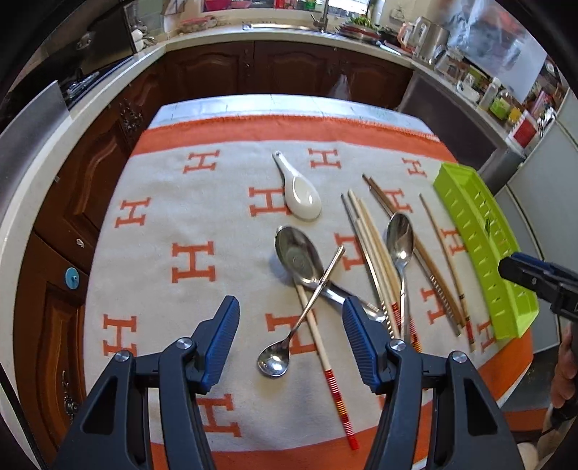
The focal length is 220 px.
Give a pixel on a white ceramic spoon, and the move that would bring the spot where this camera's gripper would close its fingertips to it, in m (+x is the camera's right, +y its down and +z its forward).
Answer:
(302, 197), offset (0.016, -0.088, 0.114)

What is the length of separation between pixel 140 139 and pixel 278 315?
1.215ft

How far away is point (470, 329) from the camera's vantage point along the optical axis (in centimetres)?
19.7

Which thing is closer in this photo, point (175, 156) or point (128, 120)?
point (175, 156)

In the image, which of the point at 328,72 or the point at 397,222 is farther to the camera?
the point at 328,72

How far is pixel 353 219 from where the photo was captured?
0.833ft

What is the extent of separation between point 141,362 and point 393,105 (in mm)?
1305

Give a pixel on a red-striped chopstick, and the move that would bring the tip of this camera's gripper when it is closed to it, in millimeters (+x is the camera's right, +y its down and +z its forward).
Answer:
(333, 385), offset (40, 89, 34)

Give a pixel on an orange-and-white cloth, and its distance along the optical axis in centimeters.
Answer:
(152, 231), 21.7 centimeters

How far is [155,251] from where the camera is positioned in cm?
20.7

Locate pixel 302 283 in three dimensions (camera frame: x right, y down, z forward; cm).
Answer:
(1.3, 3.6, 20.5)

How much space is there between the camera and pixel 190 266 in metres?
0.205

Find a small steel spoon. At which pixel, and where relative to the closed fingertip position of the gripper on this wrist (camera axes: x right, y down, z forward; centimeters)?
[275, 358], offset (-1.1, 6.2, 4.2)

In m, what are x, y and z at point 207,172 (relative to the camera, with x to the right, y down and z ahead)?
(-0.104, -0.095, 0.266)

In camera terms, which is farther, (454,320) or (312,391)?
(454,320)

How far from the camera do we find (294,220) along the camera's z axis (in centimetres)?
24.5

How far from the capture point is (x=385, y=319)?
199mm

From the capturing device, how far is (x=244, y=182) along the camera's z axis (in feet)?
0.866

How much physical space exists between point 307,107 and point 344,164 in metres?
0.187

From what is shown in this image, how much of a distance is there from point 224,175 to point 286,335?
203 mm

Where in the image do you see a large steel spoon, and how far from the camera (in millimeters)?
[298, 257], 207 millimeters

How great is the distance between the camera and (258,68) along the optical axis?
26.95 inches
